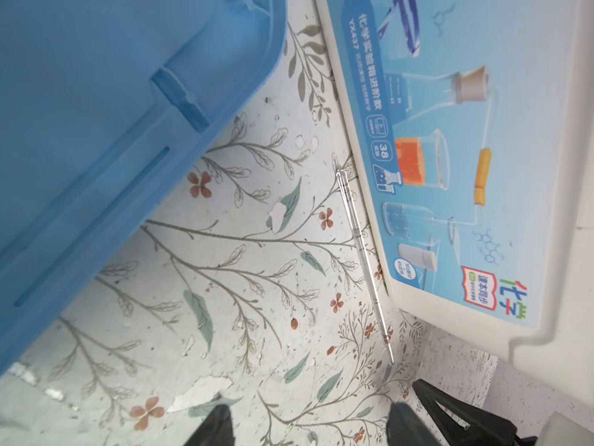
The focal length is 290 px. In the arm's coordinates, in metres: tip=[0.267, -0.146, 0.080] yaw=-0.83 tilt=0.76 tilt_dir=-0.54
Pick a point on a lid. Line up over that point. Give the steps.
Lid: at (60, 133)
Going straight down, the gripper lands at: (208, 328)
Gap right in the picture: about -0.044 m
Gap up in the picture: about 0.085 m
Picture right, in the arm's axes = (cos(yaw), sin(yaw)) = (cos(-0.83), sin(-0.83)) = (0.675, -0.738)
Picture up, in the arm's axes = (-sin(yaw), cos(yaw)) = (0.738, 0.675)
Move = gap right * picture right + gap up * picture up = -0.044 * (0.675, -0.738) + 0.085 * (0.738, 0.675) = (0.033, 0.090) m
Target = tip + move = (0.267, -0.146) + (0.033, 0.090) = (0.300, -0.056) m
Distance to move = sqrt(0.033^2 + 0.090^2) = 0.096 m
Lined up already (within 0.02 m)? 0.096 >= 0.02, so no
